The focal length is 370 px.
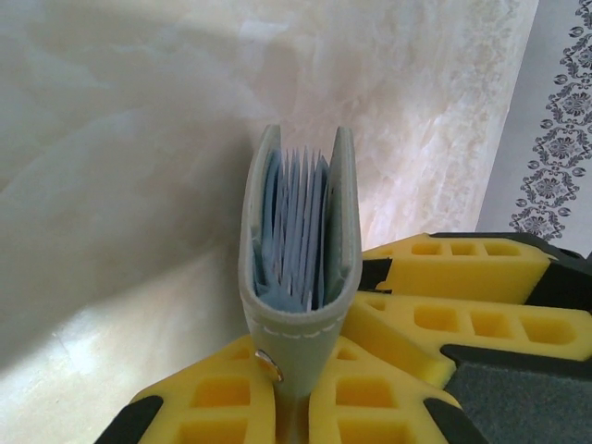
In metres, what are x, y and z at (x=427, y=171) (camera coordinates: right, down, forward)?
(0.107, -0.041, 0.281)

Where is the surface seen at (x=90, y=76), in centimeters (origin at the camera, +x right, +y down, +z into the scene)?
(-4.3, -3.2, 7.8)

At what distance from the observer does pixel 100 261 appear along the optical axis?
9.2cm

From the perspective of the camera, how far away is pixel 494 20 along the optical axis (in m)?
0.31

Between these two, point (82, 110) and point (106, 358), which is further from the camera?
point (106, 358)

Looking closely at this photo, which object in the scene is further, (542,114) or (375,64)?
(542,114)

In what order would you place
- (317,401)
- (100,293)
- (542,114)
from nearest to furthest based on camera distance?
(317,401), (100,293), (542,114)

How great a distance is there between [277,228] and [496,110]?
1.427ft

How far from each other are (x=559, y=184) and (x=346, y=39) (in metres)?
0.53

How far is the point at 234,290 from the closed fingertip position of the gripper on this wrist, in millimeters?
50

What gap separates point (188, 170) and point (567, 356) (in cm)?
10.0

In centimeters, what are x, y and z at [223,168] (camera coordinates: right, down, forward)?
(-2.1, -1.8, 11.6)

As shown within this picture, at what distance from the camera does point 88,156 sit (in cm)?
8.2

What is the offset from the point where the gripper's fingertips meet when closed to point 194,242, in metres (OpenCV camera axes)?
(-0.031, -0.029, 0.021)

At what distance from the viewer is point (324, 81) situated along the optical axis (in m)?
0.14

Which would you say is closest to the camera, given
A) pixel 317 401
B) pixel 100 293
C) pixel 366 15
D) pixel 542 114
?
pixel 317 401

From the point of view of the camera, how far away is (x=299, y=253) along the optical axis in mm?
87

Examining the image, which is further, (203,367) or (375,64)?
(375,64)

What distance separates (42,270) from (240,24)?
0.08 metres

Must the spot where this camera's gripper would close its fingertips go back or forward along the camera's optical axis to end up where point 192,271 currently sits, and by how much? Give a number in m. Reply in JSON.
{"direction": "forward", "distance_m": 0.024}

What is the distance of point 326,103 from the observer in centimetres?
15.0

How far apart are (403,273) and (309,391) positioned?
0.07 meters

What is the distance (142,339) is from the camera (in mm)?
109

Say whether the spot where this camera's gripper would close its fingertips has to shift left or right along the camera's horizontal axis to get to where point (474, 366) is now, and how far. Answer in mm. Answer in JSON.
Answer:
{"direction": "right", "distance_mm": 36}

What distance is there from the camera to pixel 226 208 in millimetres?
121

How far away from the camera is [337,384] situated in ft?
0.23
